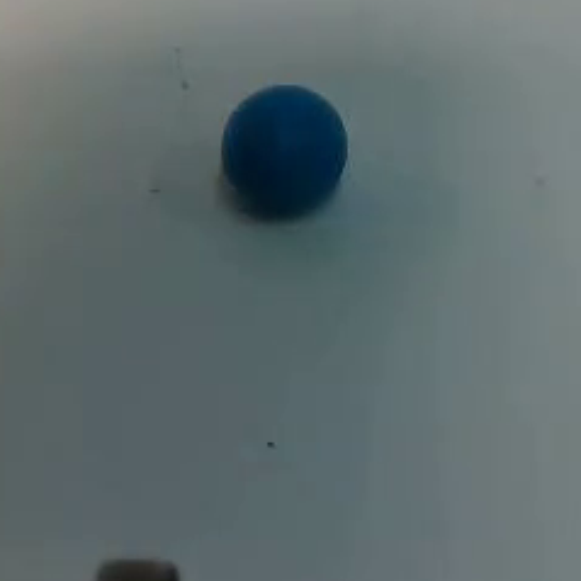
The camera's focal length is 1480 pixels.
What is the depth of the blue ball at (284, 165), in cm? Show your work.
Actual size ≈ 4.6 cm
Edge pixels: (284, 86), (284, 217)
Apparent size = 217 − 86 = 131 px
Distance from the camera = focal length × actual size / apparent size = 1480 × 4.6 / 131 = 52.0 cm
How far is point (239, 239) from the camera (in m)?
0.529
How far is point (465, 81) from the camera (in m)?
0.573
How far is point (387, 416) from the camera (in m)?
0.473
